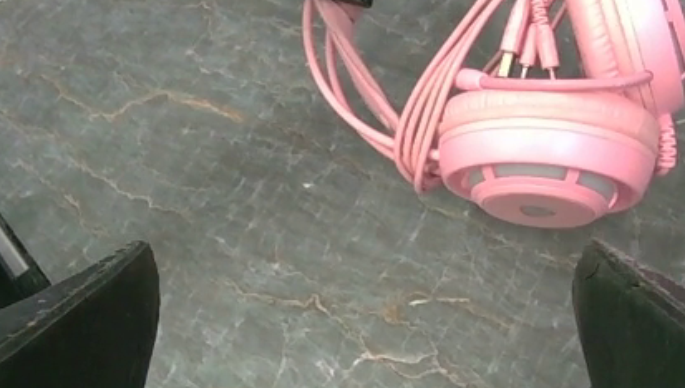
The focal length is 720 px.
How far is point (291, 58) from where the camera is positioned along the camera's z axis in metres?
0.532

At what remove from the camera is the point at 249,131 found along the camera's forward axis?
0.504 m

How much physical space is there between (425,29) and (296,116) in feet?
0.380

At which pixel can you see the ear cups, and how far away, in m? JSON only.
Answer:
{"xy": [544, 146], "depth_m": 0.305}

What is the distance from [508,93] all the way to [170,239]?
0.825 ft

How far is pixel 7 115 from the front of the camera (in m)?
0.565

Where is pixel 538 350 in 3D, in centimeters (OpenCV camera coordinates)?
(10.4, 8.3, 37.8)

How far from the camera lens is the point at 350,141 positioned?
0.480m

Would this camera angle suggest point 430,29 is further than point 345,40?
Yes

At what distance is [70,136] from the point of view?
21.20 inches

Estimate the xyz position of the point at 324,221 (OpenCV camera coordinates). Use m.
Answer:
(-0.011, 0.017, 0.452)

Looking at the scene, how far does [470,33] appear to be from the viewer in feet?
1.109

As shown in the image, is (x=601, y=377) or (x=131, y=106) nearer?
(x=601, y=377)

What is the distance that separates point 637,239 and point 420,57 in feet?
0.649

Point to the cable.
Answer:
[422, 113]

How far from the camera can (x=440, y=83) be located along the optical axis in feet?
1.106

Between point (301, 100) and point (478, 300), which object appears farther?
point (301, 100)

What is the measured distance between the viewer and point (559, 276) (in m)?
0.398
